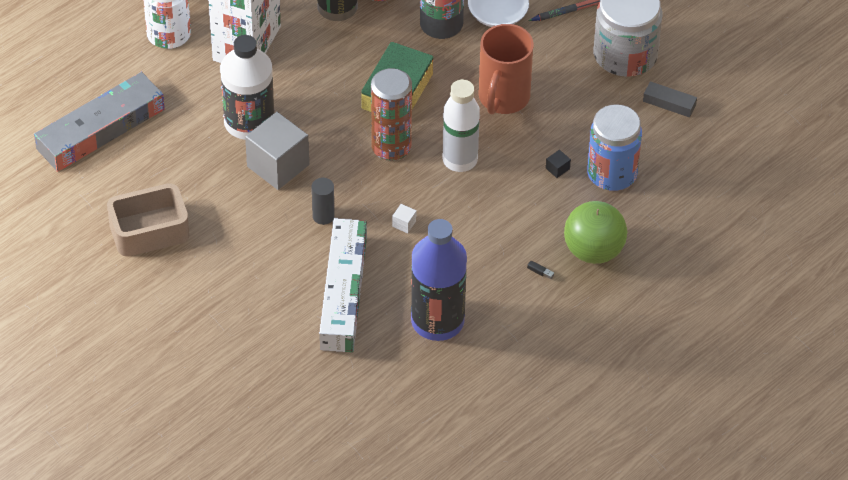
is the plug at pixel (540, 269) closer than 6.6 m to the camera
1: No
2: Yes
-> 2
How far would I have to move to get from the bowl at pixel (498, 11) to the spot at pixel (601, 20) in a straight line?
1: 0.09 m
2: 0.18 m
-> 2
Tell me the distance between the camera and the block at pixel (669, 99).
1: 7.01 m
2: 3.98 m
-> 2
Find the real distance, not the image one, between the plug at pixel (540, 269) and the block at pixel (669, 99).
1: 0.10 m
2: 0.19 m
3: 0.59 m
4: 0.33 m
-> 4
